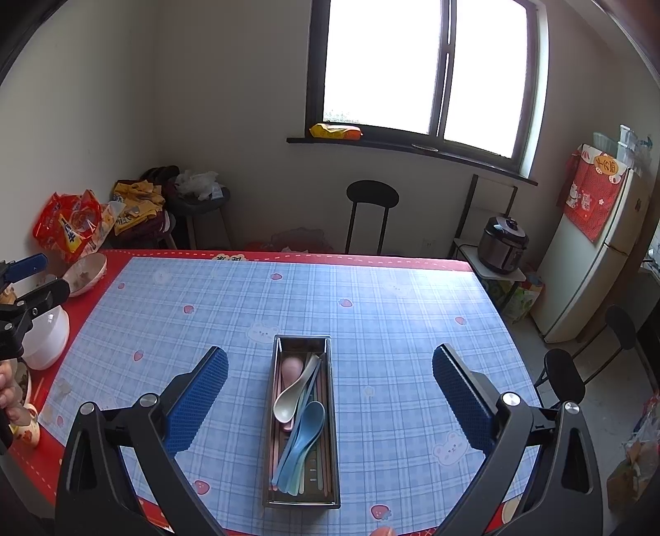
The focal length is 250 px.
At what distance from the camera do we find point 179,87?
0.882 metres

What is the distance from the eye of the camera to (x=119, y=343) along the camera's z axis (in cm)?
40.1

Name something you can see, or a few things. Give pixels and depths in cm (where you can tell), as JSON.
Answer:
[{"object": "black stool", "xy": [373, 193], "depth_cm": 113.0}, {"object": "pink spoon", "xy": [291, 366], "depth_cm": 40.5}, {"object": "rice cooker", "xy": [503, 245], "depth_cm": 109.2}, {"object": "long metal utensil tray", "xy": [317, 457], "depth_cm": 29.6}, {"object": "mug", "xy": [29, 436]}, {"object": "blue checked tablecloth", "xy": [371, 313], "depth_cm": 53.7}]

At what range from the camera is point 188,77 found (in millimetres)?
858

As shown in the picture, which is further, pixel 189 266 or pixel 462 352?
pixel 189 266

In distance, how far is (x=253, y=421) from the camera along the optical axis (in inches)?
13.24

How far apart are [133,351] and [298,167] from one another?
1.113m

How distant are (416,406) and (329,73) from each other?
142.3 cm

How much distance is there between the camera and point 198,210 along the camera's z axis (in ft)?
3.386

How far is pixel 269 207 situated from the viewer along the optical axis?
52.71 inches

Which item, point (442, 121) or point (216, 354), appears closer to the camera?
point (216, 354)

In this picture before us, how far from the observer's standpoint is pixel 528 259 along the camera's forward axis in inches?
62.05

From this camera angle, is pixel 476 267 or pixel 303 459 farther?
pixel 476 267

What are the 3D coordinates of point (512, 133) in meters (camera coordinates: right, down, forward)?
(1.231, -0.934, 1.157)

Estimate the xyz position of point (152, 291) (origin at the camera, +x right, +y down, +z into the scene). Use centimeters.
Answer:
(-44.9, 4.4, 53.6)

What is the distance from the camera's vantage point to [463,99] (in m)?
1.064

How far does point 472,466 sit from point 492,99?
176.2cm

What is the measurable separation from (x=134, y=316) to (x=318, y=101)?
1.232 metres
